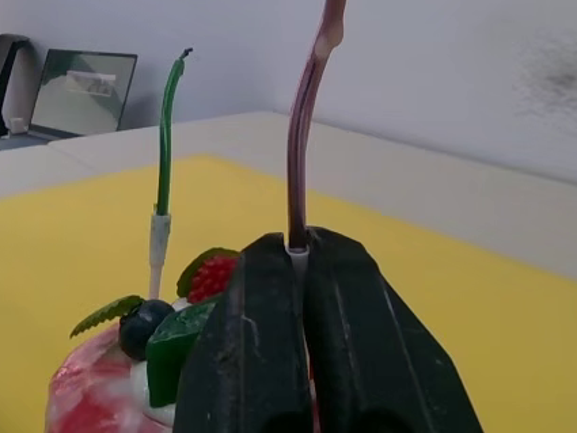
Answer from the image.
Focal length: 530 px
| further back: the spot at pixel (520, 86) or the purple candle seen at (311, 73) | the spot at pixel (520, 86) |
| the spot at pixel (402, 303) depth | 75 mm |
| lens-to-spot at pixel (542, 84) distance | 618 mm |
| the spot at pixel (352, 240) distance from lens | 90 mm |
